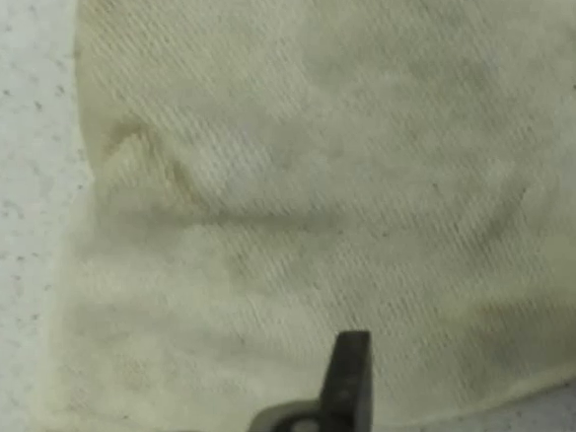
Query: So how far away from us is the towel at x=381, y=153 in this picture? No need to be exact. Say it as you would aloud.
Result: Twenty-two centimetres.
Query: Guess how far pixel x=320, y=172 is from the lens. No need to be exact. Say it as you would aloud.
Result: Twenty-two centimetres.
Query: Pixel x=288, y=117 and pixel x=149, y=401: which one is nearer to the camera?
Result: Pixel x=288, y=117.
Query: Camera-to-pixel x=117, y=117 range? No need to be exact. Say it as you would aloud.
Result: Twenty-three centimetres.
Query: In this picture, how far from the camera is pixel x=213, y=387? No need to be exact. Say it as you would aloud.
Result: Twenty-five centimetres.
Query: How far apart are pixel x=320, y=172 and the towel at x=381, y=153 in real space, point to point? No need to be exact. Say it as you would aloud.
Result: Two centimetres.
Query: Give an estimate of the distance between pixel x=117, y=117 and pixel x=482, y=165. No need to be exact. Say it as you would aloud.
Result: Eleven centimetres.
Query: From pixel x=149, y=401, how far is pixel x=349, y=253? No need to be exact. Say it as you would aloud.
Result: Nine centimetres.
